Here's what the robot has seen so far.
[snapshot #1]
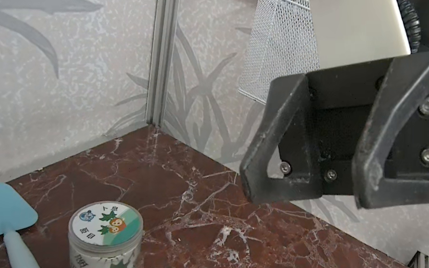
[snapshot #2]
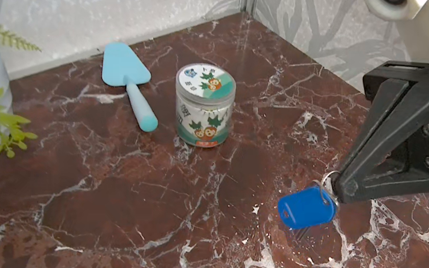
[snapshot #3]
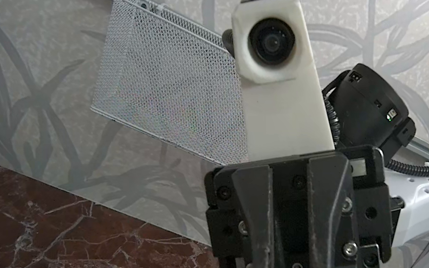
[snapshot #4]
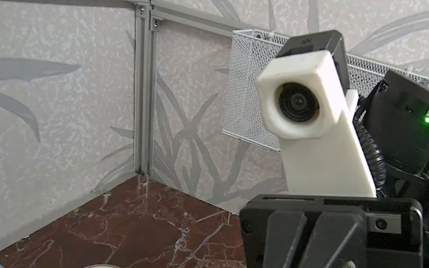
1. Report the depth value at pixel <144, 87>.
32.6 inches
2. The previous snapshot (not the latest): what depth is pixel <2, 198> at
25.1 inches
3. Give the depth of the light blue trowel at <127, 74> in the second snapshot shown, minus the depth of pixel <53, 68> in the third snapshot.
-4.6 inches
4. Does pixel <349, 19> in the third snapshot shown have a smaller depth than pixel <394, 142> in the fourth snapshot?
no
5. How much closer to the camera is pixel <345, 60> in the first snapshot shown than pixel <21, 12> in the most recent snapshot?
16.6 inches
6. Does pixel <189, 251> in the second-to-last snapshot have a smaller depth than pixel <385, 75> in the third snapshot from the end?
no
